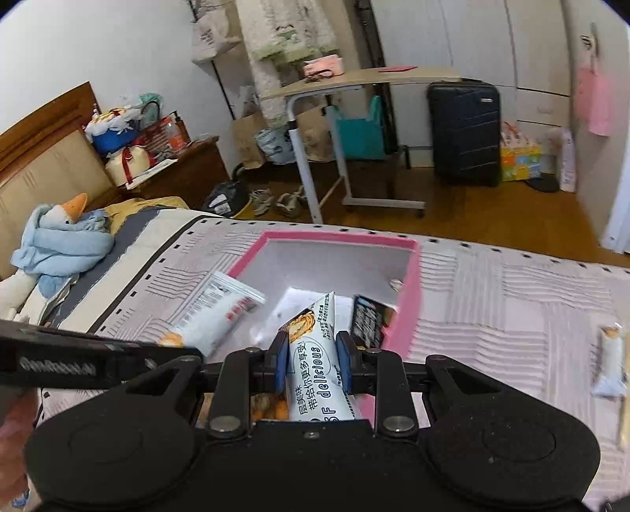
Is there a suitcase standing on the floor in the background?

Yes, a dark suitcase is standing near the pale cabinets.

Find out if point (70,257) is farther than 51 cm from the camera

Yes

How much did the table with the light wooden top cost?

I can't tell the table's price from the photo.

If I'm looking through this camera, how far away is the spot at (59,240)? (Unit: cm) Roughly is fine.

62 cm

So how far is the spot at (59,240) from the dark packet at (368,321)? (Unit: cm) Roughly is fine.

86 cm

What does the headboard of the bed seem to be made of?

It seems to be made of brown wood with a beige padded panel.

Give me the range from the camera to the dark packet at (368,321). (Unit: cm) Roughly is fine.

34 cm

